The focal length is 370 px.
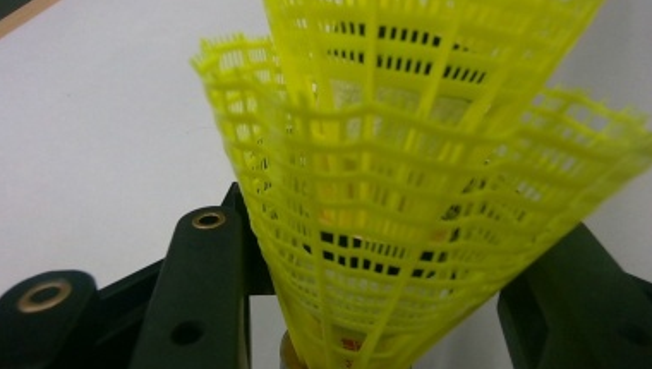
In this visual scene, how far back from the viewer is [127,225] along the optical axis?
0.17 metres

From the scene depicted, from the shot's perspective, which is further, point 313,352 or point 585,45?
point 585,45

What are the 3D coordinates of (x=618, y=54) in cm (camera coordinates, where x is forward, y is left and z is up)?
(17.7, -14.3, 6.4)

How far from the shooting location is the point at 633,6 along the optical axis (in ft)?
0.64

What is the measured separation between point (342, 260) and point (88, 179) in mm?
174

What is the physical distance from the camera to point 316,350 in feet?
0.27

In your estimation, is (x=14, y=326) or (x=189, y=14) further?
(x=189, y=14)

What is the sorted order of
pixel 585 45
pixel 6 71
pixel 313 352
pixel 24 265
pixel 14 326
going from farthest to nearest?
pixel 6 71, pixel 585 45, pixel 24 265, pixel 313 352, pixel 14 326

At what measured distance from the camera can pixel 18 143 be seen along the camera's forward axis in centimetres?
21.6

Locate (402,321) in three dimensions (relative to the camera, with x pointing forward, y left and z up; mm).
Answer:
(72, -15, -26)

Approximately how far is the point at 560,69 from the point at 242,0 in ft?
0.71

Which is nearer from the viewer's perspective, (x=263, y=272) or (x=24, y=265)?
(x=263, y=272)

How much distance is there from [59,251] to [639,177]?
0.782ft

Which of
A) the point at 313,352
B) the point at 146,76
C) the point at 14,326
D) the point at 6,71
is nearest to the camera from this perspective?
the point at 14,326

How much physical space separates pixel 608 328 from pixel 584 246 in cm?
2.2

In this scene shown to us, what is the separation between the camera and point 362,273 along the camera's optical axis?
0.211 ft

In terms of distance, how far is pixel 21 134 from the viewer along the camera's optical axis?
220 mm

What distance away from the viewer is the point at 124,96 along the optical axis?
0.23m

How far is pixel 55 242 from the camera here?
167 mm

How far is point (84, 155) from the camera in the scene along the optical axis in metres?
0.20

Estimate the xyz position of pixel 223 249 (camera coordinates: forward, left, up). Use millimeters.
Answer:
(72, 20, -13)

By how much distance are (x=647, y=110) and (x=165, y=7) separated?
1.024 feet

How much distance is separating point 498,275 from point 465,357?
6.2 centimetres
